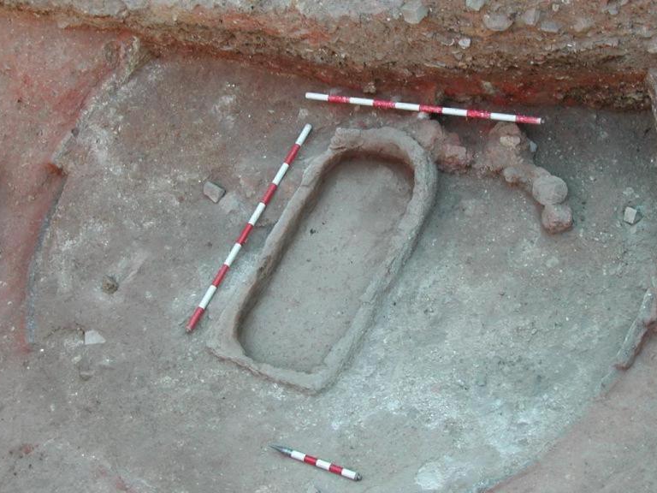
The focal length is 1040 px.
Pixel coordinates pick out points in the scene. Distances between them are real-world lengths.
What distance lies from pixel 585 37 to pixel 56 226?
3.28 m

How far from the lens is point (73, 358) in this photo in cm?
596

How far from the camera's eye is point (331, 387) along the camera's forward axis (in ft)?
18.1

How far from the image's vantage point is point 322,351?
5.76 meters

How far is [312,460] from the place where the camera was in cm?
528

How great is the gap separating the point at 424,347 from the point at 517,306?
0.54 metres

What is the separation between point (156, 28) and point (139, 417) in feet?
7.74

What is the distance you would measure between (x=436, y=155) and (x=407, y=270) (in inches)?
27.8

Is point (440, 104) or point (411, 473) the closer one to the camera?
point (411, 473)

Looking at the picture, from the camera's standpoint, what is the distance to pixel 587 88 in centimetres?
583

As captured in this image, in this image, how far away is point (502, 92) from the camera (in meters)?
5.99

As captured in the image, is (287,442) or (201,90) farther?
(201,90)

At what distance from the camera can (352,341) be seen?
558cm

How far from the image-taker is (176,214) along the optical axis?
6347mm

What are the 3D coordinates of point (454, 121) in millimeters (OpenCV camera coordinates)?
(748, -737, 6174)

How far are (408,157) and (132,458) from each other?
2256 mm

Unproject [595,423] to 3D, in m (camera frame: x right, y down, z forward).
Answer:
(1.25, 0.82, 4.84)

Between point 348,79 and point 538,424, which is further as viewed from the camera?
point 348,79

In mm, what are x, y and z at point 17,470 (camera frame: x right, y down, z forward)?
(-1659, 1194, 5608)

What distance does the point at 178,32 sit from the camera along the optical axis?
637 cm

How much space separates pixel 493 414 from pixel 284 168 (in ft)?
6.60
